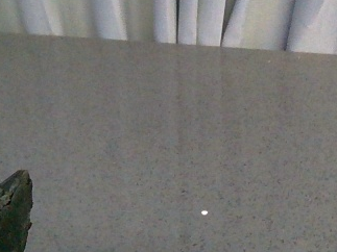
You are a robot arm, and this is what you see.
Please identify which of pixel (175, 189) and pixel (96, 9) is nearest the camera. pixel (175, 189)
Measured from the camera, is pixel (336, 55) farther than pixel (161, 214)? yep
Depth to pixel (33, 123), please. [centimeters] 50.9 centimeters
Can you tell if pixel (187, 201) is closer to the camera than pixel (73, 123)? yep
